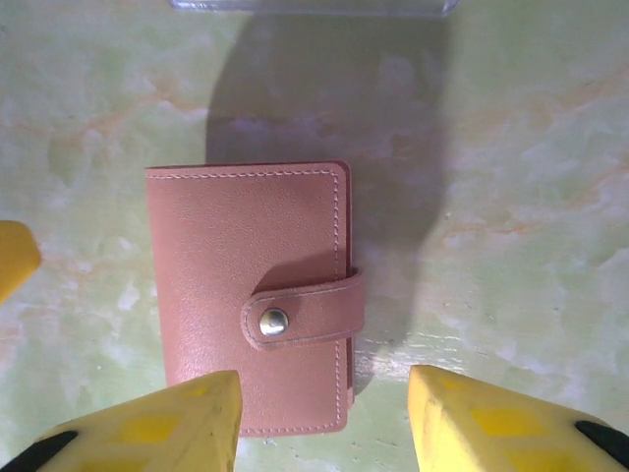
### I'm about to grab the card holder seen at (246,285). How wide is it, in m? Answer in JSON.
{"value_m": 0.074}

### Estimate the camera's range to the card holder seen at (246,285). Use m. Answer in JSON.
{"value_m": 0.132}

